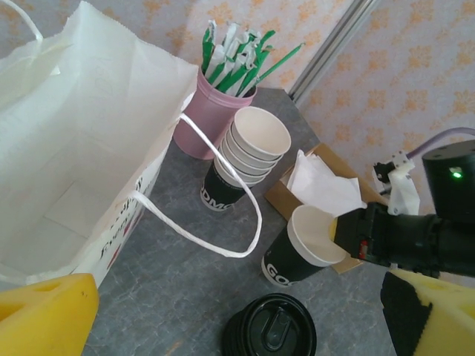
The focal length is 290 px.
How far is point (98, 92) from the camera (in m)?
0.30
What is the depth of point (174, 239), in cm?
44.8
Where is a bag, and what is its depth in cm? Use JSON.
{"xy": [94, 98], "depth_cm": 30.7}
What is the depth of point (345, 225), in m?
0.36
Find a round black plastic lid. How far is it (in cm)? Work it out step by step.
Position in the image: (279, 328)
Endpoints: (243, 324), (314, 324)
Size in pixels = 314 - 243 = 71 px
Real size ≈ 8.3 cm
Depth = focal length * real size / size in pixels = 290 * 8.3 / 71 = 33.9 cm
